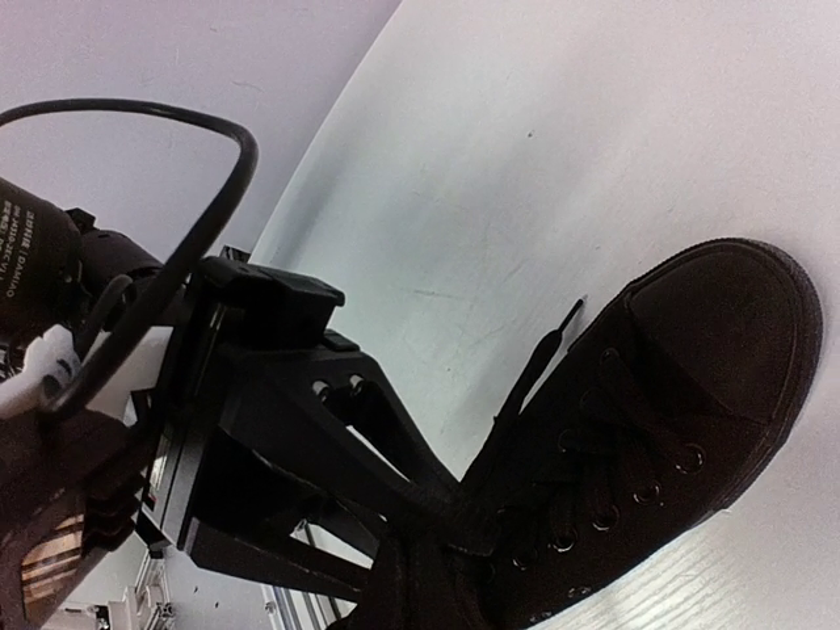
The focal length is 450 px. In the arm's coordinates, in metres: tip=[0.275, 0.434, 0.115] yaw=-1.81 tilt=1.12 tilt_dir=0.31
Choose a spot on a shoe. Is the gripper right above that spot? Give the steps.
Shoe: pixel (663, 412)
Going straight down, the gripper lands at: (562, 522)
Offset right in the picture ≈ 0.038 m
Offset up in the picture ≈ 0.032 m
Picture right, in the arm's axes = (cos(yaw), sin(yaw)) = (cos(-1.81), sin(-1.81)) = (-0.237, -0.972)
Picture up, in the arm's axes = (-sin(yaw), cos(yaw)) = (0.972, -0.237)
Move = offset right · picture right + offset up · picture up = 0.038 · (-0.237, -0.972) + 0.032 · (0.972, -0.237) = (0.022, -0.045) m
Target = tip + move = (0.275, 0.434) + (0.022, -0.045) = (0.297, 0.389) m
Distance to move = √(0.022² + (-0.045)²) = 0.050 m
Lined up (within 0.02 m)? 0.050 ≥ 0.02, so no
